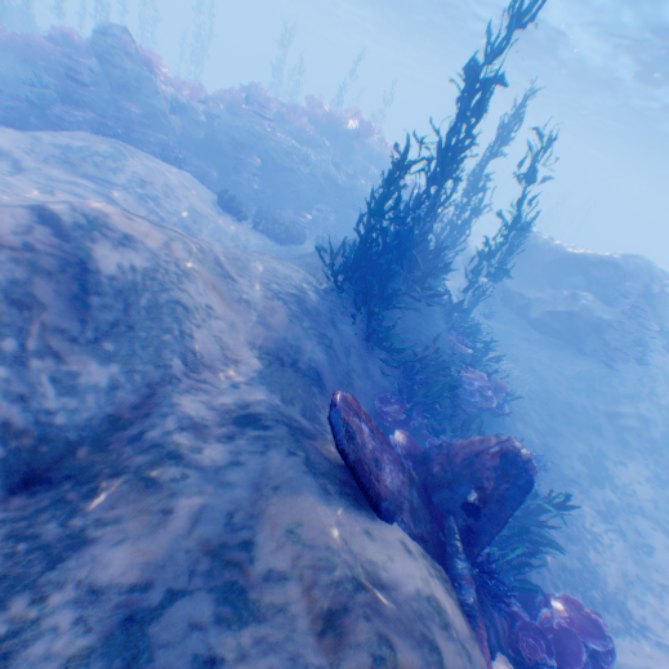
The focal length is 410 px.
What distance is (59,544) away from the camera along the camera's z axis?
9.45 ft

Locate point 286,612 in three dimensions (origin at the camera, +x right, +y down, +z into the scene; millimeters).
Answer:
(-304, 1802, 2590)

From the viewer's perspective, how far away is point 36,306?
12.8 ft

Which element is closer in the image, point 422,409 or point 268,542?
point 268,542

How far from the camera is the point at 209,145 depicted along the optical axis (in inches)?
668

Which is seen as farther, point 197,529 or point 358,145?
point 358,145

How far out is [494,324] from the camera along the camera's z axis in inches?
642

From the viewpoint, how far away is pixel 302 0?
53.9 metres

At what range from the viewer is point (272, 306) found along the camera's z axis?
654cm

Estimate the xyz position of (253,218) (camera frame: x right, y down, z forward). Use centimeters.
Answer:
(-310, -443, 1621)

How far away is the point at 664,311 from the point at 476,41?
27.5 m

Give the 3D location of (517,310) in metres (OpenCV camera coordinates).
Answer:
(7.66, -0.99, 17.08)

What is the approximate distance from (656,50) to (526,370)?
1793 cm

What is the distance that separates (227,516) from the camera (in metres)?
3.10

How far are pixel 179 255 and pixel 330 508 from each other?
367cm

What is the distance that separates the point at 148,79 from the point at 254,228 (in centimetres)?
614

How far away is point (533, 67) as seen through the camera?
31968 millimetres

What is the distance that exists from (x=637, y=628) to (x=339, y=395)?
1001cm

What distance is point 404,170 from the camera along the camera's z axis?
807cm

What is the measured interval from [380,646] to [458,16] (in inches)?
1458

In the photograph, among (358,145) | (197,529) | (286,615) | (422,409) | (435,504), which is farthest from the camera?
(358,145)

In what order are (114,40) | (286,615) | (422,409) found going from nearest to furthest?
(286,615)
(422,409)
(114,40)
